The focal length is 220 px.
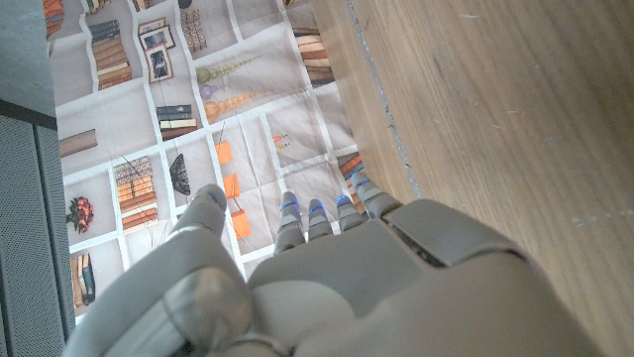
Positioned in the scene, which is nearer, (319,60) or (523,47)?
(523,47)

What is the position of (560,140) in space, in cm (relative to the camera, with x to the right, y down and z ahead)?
(13.7, -2.2, 12.2)

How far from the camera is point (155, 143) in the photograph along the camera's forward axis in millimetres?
628

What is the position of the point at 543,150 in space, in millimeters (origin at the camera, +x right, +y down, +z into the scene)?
(138, -18, 133)

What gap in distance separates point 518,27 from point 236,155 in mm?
581

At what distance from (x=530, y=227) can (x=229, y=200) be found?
0.56 meters

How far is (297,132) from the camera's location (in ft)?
2.00

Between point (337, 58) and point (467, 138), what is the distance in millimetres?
419

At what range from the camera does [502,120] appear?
6.02 inches

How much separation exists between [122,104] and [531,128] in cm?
88.2

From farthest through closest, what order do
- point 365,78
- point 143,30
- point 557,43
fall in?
point 143,30 > point 365,78 > point 557,43

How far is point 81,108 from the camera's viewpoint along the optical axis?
2.162 feet

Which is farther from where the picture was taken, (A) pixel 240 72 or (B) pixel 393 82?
(A) pixel 240 72

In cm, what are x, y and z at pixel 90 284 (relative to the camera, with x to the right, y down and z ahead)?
(-57.5, 23.9, 57.7)

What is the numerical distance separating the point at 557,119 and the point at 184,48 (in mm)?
826

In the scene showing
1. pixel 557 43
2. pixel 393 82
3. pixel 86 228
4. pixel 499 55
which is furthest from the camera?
pixel 86 228

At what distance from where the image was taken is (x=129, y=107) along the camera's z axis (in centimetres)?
64.9

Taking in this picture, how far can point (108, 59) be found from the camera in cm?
67.8

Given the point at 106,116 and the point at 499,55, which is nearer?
the point at 499,55

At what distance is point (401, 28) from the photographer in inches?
9.35

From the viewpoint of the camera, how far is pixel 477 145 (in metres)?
0.18

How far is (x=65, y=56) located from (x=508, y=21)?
1.07 meters

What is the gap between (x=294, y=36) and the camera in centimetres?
64.4
